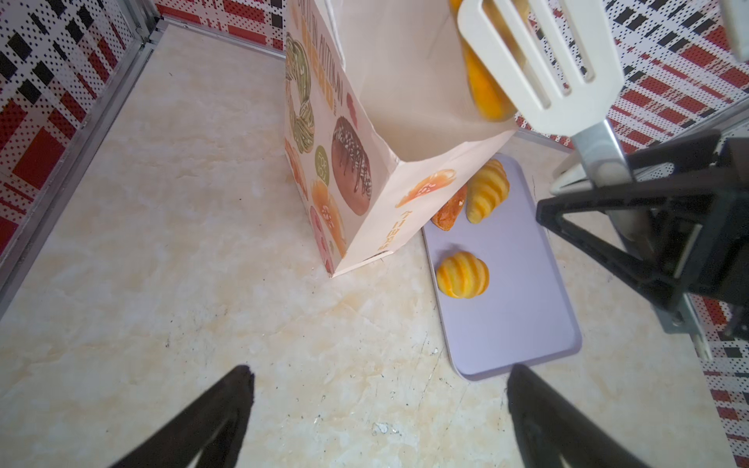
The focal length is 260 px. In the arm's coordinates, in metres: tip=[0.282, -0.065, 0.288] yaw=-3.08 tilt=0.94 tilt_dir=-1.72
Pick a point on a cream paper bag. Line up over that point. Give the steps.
Cream paper bag: at (370, 190)
Going straight down, the gripper lands at: (315, 370)
Offset right in the picture ≈ 0.010 m
Offset up in the picture ≈ 0.109 m
Picture right, in the arm's axes = (cos(yaw), sin(yaw)) = (cos(-3.08), sin(-3.08)) = (-0.998, -0.062)
Picture up, in the arm's axes = (-sin(yaw), cos(yaw)) = (0.062, -0.998)
Move = offset right · picture right + offset up · picture up = 0.010 · (-0.998, -0.062) + 0.109 · (0.062, -0.998) = (-0.003, -0.109) m
New position = tip + move = (0.282, -0.065) + (-0.003, -0.109) = (0.279, -0.174) m
Distance to move = √((-0.003)² + (-0.109)²) = 0.109 m
Lined up before moving (within 0.02 m)? 0.109 ≥ 0.02, so no
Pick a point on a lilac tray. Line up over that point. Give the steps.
Lilac tray: at (505, 327)
Going straight down, the gripper lands at: (315, 370)
Offset right in the picture ≈ 0.301 m
Offset up in the picture ≈ 0.058 m
Picture right, in the arm's axes = (cos(yaw), sin(yaw)) = (cos(-3.08), sin(-3.08)) = (-0.998, -0.062)
Picture up, in the arm's axes = (-sin(yaw), cos(yaw)) = (0.062, -0.998)
Move = offset right · picture right + offset up · picture up = 0.301 · (-0.998, -0.062) + 0.058 · (0.062, -0.998) = (-0.297, -0.077) m
New position = tip + move = (0.282, -0.065) + (-0.297, -0.077) = (-0.015, -0.142) m
Distance to move = √((-0.297)² + (-0.077)²) = 0.307 m
Lined up before moving (within 0.02 m)? 0.307 ≥ 0.02, so no
